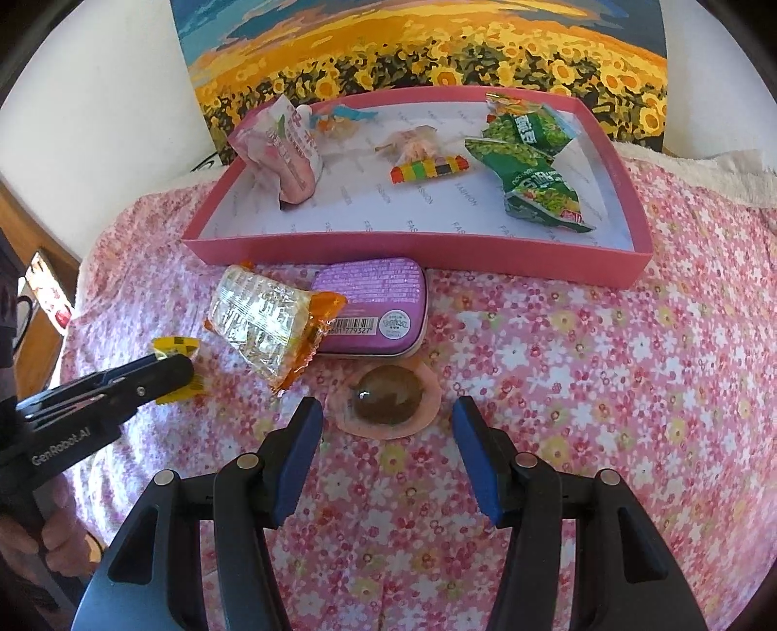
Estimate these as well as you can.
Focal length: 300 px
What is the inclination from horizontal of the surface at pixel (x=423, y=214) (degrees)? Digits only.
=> 3
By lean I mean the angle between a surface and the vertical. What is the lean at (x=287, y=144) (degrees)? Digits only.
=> 1
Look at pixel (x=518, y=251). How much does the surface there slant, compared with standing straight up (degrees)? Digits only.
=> 9
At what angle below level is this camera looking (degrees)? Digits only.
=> 59
